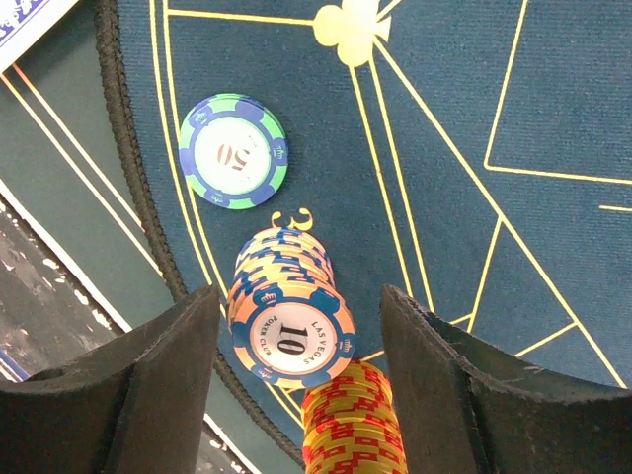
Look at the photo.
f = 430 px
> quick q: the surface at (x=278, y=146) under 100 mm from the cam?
No
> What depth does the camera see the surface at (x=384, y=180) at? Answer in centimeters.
16.4 cm
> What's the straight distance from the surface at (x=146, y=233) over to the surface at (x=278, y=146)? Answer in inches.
2.8 in
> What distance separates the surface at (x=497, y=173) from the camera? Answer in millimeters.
160 mm
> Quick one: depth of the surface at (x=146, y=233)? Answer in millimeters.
178 mm
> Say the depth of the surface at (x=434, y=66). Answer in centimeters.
14.8 cm
